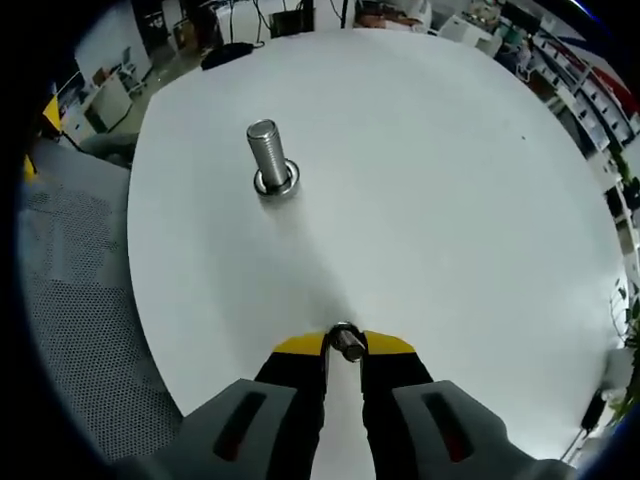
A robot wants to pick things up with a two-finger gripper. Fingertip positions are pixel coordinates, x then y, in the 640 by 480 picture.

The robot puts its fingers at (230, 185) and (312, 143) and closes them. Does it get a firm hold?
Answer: Yes

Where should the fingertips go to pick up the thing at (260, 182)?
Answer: [[242, 170], [299, 150]]

